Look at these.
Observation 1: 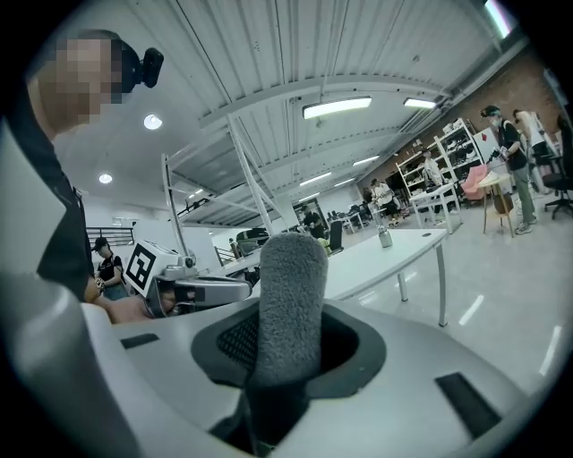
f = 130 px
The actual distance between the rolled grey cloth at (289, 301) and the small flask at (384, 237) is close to 923 mm.
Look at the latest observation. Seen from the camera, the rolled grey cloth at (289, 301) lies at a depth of 72 mm.
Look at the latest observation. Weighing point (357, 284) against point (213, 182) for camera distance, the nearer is point (357, 284).
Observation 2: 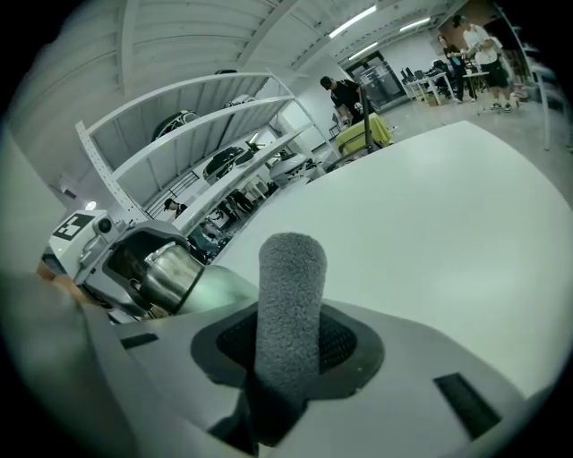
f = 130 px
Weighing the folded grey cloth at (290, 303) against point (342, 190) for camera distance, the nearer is the folded grey cloth at (290, 303).
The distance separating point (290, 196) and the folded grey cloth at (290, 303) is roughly 470 mm.
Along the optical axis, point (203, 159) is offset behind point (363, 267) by 991 mm.
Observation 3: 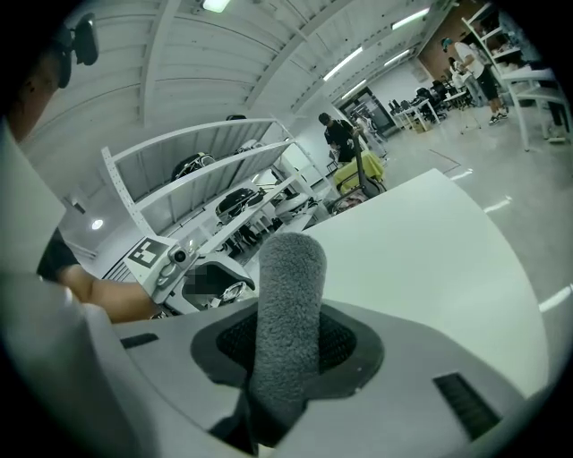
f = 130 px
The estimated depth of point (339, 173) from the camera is 1923 mm.
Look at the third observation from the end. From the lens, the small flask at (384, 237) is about 762 mm away.
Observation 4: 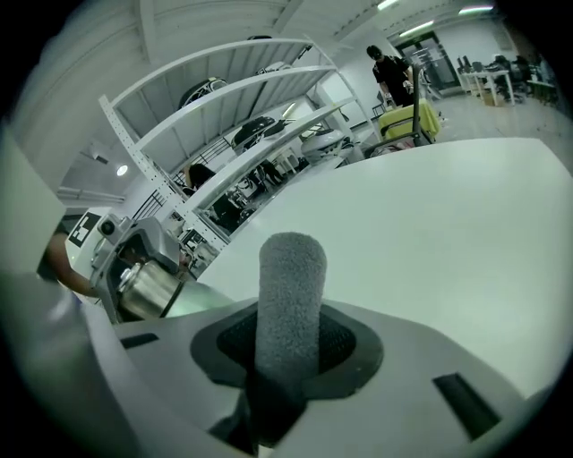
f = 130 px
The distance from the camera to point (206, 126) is 759 mm.
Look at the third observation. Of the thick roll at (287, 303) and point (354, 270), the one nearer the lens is the thick roll at (287, 303).
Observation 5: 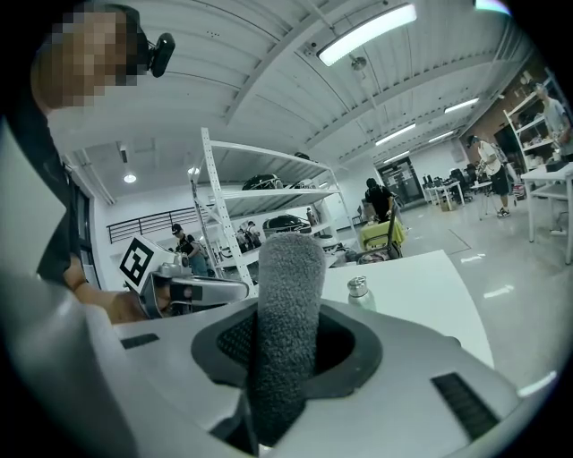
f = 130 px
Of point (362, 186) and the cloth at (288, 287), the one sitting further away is point (362, 186).
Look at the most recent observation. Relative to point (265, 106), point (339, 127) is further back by 731 mm.
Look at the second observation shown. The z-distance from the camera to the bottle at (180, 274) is 82 mm.
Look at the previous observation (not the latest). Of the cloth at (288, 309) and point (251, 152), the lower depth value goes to the cloth at (288, 309).
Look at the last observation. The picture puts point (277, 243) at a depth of 84 mm.
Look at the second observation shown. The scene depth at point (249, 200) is 4148 mm.
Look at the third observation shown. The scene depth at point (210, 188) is 1141 mm.
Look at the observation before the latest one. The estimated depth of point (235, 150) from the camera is 952 mm.
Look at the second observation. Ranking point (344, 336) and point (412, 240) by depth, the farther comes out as point (412, 240).
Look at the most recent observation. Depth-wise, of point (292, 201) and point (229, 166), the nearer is point (229, 166).
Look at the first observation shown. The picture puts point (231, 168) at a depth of 1182 mm.
